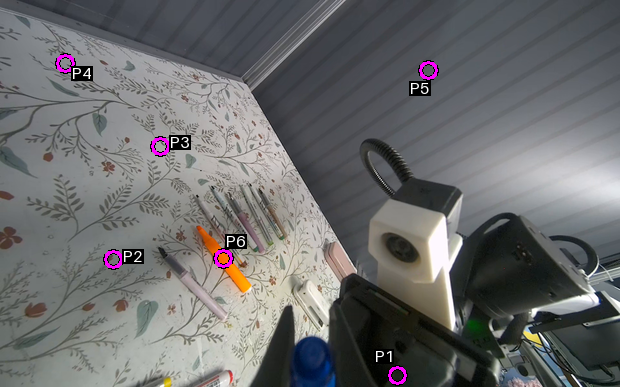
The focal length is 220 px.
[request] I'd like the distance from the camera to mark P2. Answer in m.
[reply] 0.228
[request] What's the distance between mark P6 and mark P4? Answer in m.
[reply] 0.308
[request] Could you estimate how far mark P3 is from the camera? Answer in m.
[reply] 0.335
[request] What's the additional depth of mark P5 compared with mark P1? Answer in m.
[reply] 0.505
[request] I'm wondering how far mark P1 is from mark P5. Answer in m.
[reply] 0.714
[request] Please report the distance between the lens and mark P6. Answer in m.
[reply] 0.326
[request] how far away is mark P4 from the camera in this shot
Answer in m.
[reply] 0.274
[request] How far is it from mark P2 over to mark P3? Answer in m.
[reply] 0.173
